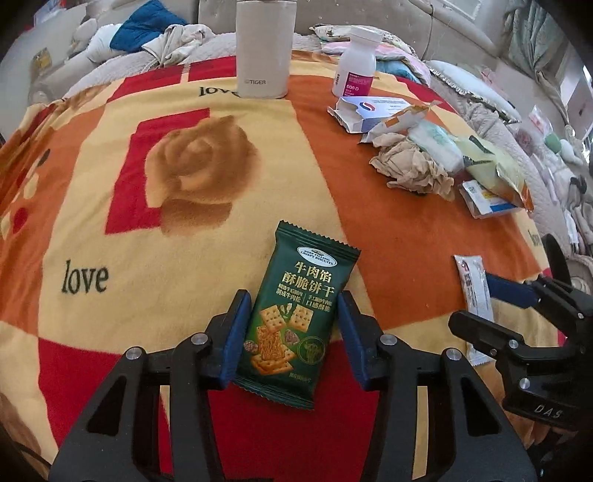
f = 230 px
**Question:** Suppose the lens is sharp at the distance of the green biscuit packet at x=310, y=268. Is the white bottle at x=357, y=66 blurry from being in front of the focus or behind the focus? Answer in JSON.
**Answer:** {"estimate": "behind the focus"}

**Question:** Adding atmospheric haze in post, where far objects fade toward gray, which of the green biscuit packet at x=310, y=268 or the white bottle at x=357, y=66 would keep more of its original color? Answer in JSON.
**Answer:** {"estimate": "the green biscuit packet"}

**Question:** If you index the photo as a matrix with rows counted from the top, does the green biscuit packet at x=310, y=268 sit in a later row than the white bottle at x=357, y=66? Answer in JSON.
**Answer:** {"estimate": "yes"}

